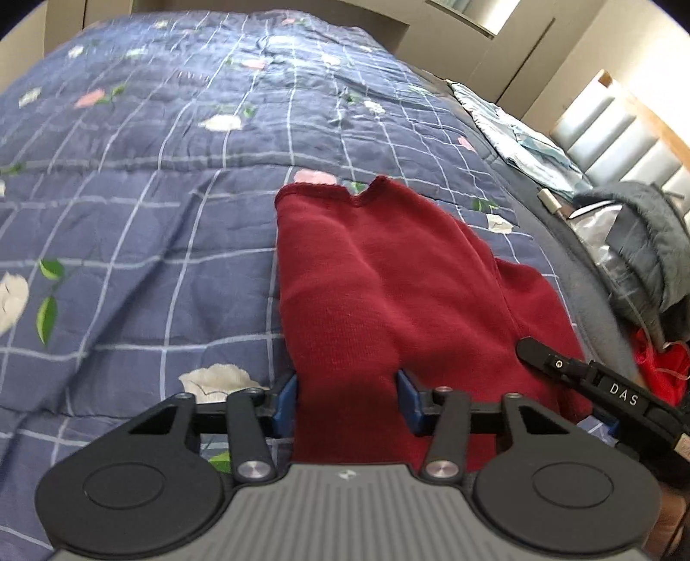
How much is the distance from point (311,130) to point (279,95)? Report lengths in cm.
11.4 centimetres
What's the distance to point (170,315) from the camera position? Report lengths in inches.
7.2 inches
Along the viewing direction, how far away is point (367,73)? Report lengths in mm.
556 millimetres
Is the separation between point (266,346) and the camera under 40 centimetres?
Yes
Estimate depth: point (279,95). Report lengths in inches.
14.8 inches
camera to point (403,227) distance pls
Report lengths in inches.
8.7 inches
